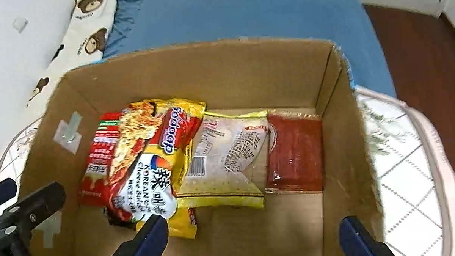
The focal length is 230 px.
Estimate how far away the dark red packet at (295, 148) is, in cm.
25.5
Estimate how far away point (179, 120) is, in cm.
26.0
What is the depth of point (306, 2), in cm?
80.5
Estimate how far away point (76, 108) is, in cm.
25.2
